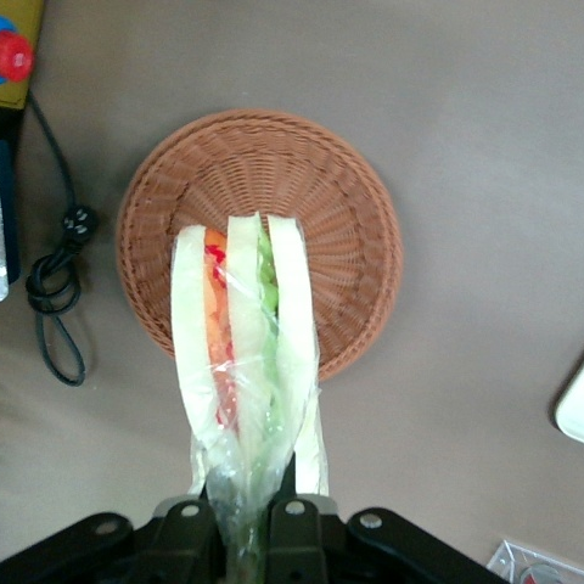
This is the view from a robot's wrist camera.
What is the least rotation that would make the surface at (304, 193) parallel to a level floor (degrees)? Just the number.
5
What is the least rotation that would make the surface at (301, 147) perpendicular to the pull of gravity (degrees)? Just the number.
60
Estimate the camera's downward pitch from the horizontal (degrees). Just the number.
74
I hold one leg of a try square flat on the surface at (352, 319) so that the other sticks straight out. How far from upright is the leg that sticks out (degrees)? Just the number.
48
